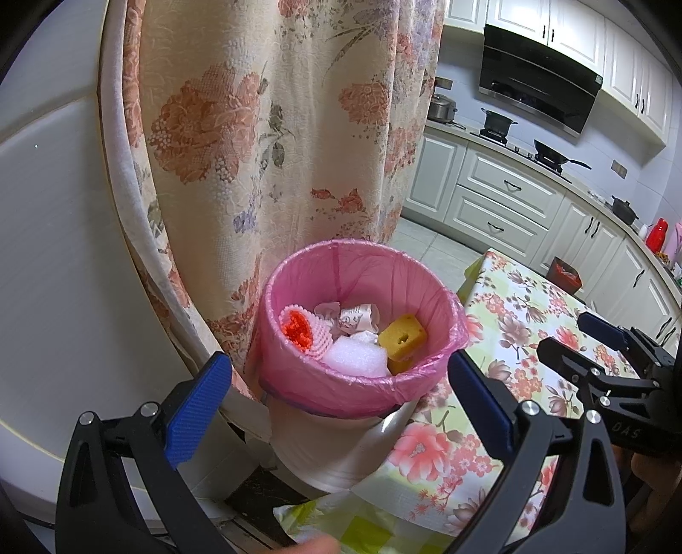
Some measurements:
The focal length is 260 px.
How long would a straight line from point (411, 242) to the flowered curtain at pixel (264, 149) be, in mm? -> 1590
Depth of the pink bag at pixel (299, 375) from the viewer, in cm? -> 23.9
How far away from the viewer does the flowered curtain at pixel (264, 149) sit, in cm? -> 24.1
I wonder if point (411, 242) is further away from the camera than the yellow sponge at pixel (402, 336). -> yep
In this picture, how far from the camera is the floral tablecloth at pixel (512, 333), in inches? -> 15.1
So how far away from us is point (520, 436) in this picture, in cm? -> 5.6
